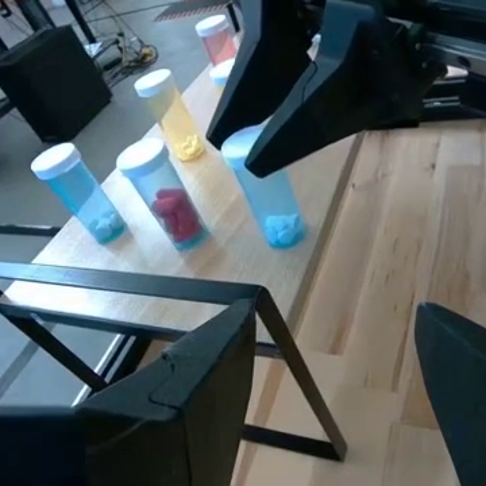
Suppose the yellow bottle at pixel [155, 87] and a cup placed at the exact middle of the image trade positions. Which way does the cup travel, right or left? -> Left
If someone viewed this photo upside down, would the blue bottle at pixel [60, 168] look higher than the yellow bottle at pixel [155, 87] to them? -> Yes
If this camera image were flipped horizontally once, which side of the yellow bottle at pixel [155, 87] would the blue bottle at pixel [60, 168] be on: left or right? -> Right
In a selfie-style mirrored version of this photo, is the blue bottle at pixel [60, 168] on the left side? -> No
